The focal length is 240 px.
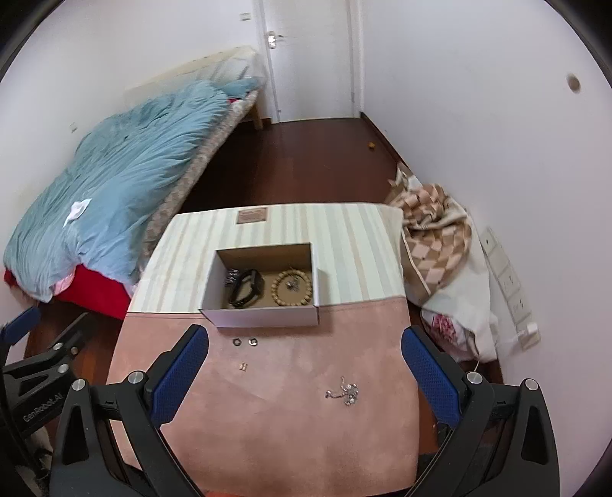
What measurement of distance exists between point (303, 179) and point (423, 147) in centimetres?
76.3

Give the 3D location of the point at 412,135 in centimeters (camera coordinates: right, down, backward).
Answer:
(63.6, -73.8, -114.5)

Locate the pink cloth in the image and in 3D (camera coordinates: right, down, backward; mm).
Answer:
(287, 421), at (-24, 230, -282)

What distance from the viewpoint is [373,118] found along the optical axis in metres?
1.788

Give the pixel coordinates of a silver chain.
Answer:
(344, 394)

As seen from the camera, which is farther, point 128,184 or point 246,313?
point 128,184

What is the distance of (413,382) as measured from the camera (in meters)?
0.297

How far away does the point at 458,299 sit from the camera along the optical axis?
638mm

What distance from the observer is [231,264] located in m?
0.428

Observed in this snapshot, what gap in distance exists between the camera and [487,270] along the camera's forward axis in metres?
0.655

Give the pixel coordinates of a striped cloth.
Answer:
(344, 237)

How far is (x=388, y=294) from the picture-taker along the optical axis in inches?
15.56

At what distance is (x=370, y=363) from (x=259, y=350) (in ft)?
0.573

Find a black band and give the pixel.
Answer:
(247, 293)

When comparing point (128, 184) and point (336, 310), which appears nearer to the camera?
point (336, 310)

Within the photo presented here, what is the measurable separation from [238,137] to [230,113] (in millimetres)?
926

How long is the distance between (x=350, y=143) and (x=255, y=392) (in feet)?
6.209

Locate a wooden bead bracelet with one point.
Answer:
[292,291]

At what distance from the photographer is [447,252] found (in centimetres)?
70.5

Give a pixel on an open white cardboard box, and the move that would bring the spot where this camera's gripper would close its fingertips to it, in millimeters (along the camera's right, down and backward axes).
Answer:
[264,317], offset (-61, 50, -216)

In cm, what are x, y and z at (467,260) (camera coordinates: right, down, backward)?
(57.9, 0.2, -69.6)

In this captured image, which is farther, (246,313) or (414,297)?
(414,297)

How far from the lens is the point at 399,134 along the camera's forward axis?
133.5 centimetres
